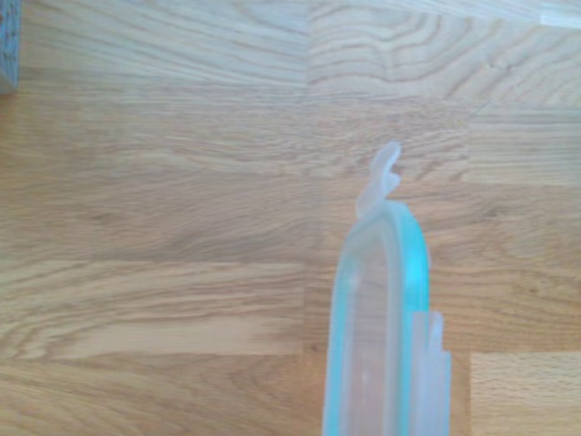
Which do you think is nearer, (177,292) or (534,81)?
(177,292)

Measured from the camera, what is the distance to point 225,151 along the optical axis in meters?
0.305

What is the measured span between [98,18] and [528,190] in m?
0.269

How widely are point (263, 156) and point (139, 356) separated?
0.418ft

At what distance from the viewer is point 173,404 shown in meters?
0.291

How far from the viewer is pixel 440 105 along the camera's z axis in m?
0.331

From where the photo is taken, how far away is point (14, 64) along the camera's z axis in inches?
11.05

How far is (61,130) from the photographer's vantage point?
0.289 metres

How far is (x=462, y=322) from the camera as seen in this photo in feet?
1.063

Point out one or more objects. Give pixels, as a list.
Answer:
- lid [374,336]

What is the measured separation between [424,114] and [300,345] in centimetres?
15.5

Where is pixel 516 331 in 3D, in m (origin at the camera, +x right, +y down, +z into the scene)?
(0.131, 0.067, 0.330)

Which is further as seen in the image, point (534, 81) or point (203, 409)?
point (534, 81)

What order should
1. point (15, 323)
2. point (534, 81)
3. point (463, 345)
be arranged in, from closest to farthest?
point (15, 323)
point (463, 345)
point (534, 81)

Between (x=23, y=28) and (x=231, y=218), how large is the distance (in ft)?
0.484

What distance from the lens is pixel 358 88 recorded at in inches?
12.67

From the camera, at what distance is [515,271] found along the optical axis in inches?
13.09

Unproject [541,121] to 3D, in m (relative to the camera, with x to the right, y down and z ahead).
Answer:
(0.152, -0.063, 0.343)
